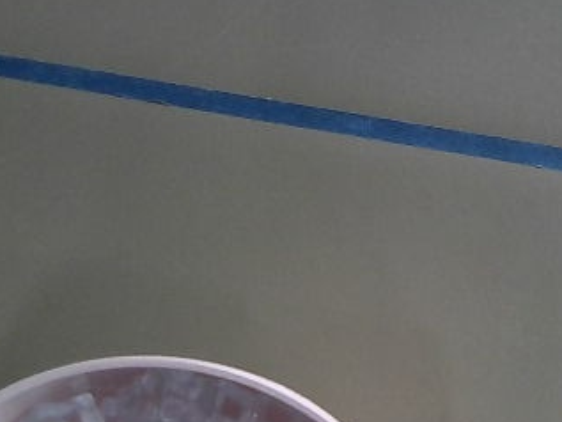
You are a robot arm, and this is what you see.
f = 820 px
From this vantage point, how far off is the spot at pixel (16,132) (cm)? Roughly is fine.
around 38 centimetres
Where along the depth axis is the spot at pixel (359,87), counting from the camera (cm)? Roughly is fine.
around 36 centimetres
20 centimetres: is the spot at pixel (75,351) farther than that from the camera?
yes
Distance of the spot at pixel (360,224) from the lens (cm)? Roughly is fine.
around 36 centimetres
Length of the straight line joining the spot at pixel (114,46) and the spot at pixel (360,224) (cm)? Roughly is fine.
around 14 centimetres
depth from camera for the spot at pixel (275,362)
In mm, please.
around 364 millimetres
